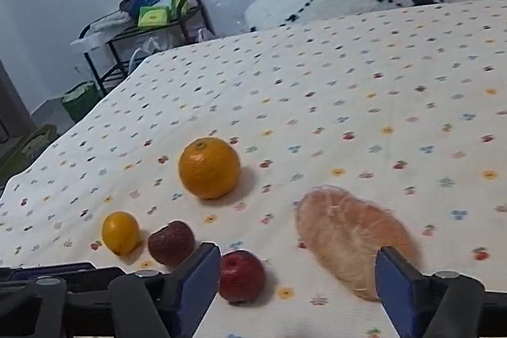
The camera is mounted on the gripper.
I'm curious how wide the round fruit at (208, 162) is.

A gripper closing on the round fruit at (208, 162) needs an opening of about 0.038 metres.

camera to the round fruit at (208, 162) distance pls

The estimated depth of the round fruit at (208, 162) from the camera is 0.266 metres.

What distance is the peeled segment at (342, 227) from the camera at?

The camera sees the peeled segment at (342, 227) at a depth of 0.207 metres.

